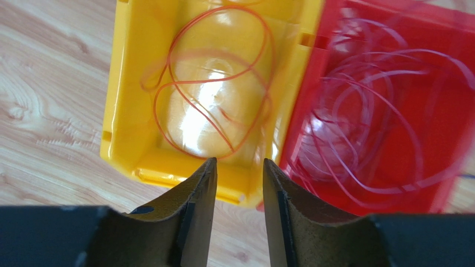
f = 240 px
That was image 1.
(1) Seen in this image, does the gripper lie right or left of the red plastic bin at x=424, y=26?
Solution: left
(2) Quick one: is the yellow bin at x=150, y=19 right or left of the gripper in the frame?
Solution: left
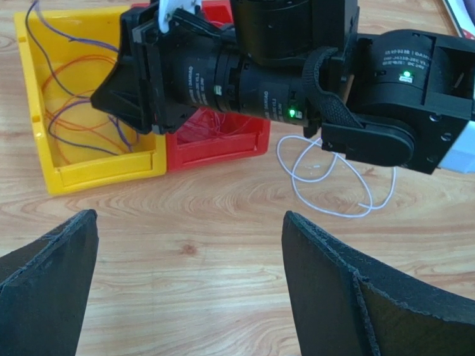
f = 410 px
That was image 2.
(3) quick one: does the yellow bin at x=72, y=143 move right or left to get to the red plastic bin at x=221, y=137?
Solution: right
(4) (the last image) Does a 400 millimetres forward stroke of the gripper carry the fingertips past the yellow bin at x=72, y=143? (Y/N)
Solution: Y.
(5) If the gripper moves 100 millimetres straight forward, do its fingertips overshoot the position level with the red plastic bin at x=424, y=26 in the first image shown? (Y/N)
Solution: Y.
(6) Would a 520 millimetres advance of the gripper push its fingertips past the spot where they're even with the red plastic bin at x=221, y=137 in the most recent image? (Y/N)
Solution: Y.
